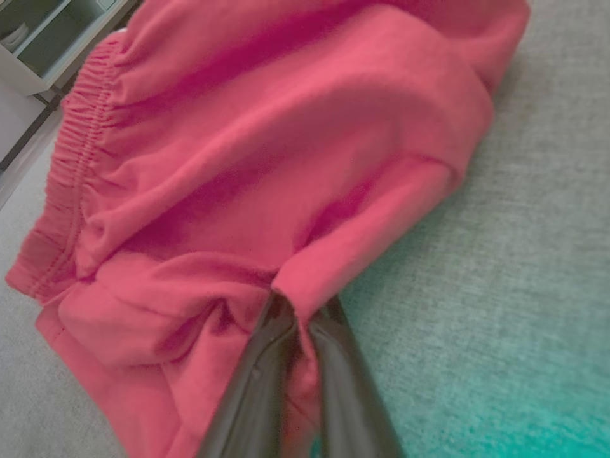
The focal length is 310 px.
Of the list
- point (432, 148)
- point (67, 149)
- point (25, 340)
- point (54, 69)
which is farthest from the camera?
point (54, 69)

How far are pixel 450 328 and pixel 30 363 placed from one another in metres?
0.214

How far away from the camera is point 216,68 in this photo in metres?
0.103

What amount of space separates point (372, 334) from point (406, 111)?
0.057 m

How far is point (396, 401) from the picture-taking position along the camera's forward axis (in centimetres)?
7.3

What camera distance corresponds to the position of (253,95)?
0.100m

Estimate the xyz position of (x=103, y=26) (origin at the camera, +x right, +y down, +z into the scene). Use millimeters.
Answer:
(-1113, -1118, 1740)

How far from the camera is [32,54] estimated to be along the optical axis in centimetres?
156.2

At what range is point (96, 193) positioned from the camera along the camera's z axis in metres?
0.112

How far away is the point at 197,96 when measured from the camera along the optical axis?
0.351 feet

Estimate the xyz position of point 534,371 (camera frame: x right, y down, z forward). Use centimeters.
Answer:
(4.9, 3.0, 6.4)

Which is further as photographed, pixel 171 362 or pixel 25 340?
pixel 25 340

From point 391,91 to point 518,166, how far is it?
0.141 feet

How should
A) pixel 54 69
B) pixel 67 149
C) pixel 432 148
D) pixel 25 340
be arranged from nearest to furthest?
pixel 432 148, pixel 67 149, pixel 25 340, pixel 54 69

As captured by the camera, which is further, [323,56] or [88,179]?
[88,179]

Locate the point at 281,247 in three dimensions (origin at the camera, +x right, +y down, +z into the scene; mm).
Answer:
(-7, 5, 90)

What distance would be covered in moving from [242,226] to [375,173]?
42 millimetres

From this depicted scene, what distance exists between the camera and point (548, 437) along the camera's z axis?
0.191 feet

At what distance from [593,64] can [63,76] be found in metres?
2.213

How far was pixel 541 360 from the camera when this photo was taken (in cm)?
6.5

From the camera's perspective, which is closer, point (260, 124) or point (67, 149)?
point (260, 124)

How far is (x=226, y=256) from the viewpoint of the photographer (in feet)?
0.295

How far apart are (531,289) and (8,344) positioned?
0.895ft
